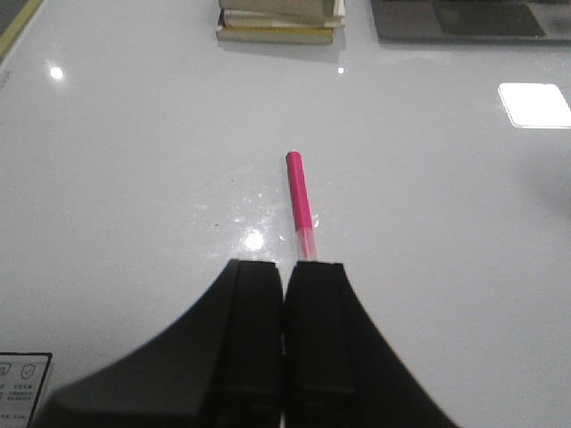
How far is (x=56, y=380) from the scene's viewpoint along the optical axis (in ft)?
1.031

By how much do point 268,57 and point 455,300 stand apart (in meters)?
0.364

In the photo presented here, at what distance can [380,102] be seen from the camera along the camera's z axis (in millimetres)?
504

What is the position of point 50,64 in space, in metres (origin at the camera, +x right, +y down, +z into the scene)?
(-0.291, -0.160, 0.544)

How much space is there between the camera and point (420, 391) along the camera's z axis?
73 mm

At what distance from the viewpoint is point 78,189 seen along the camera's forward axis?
423 millimetres

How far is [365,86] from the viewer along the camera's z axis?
1.712 feet

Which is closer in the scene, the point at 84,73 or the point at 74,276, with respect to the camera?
the point at 74,276

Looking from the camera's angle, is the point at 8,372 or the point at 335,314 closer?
the point at 335,314

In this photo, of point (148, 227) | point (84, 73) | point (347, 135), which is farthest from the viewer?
point (84, 73)

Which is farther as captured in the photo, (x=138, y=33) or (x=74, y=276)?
(x=138, y=33)

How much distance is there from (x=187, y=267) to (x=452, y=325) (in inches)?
8.62

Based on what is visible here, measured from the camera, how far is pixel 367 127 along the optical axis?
1.569ft

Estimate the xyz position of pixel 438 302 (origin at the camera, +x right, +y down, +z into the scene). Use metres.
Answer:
(0.123, 0.088, 0.355)

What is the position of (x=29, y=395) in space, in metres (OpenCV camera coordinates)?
(-0.180, 0.141, 0.308)

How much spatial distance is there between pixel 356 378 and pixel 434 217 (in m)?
0.355

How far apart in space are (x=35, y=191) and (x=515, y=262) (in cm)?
44.2

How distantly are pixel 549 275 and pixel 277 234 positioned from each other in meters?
0.231

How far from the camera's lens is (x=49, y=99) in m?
0.503

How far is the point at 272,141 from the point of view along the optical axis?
0.465 meters

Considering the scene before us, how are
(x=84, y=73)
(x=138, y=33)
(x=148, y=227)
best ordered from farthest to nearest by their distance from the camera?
(x=138, y=33) → (x=84, y=73) → (x=148, y=227)

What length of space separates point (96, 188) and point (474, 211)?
14.12 inches

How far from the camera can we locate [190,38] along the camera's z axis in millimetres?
580
